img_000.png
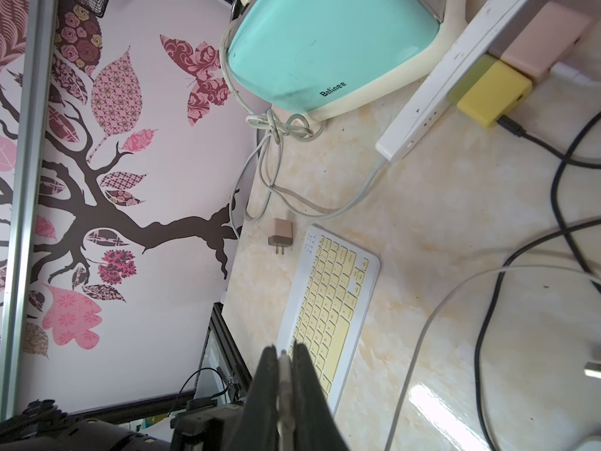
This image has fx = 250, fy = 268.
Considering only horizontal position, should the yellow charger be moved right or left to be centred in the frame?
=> Left.
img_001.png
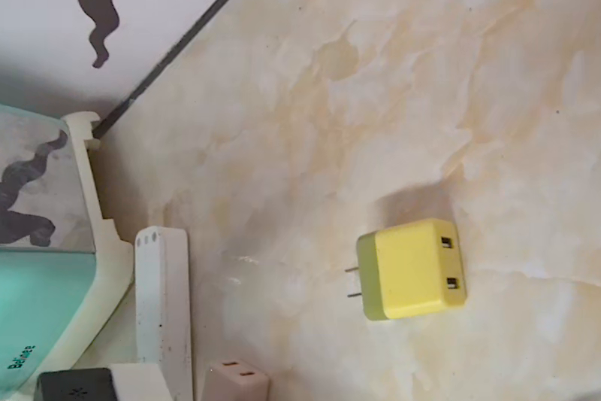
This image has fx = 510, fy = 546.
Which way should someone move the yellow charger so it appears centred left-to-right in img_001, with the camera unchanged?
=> Left.
